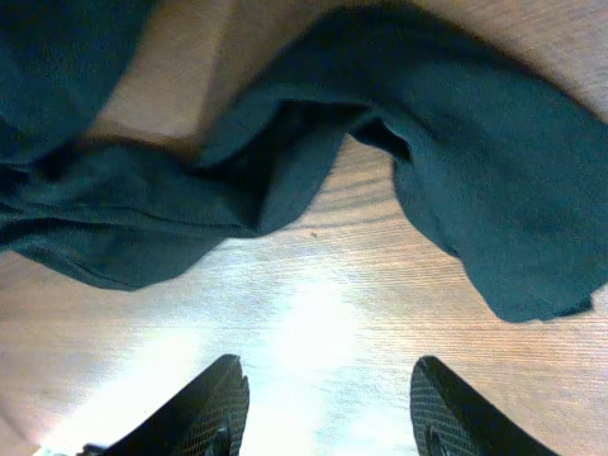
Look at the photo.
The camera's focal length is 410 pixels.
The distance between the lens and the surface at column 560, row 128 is 14.5 cm.
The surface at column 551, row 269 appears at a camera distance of 16.9 cm.
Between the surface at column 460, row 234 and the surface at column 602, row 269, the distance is 5.8 cm.
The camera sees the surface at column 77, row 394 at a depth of 58.9 cm.
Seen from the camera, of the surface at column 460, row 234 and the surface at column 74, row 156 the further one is the surface at column 74, row 156.
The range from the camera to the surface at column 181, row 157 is 25.4 cm.
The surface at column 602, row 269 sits 16.1 cm from the camera.
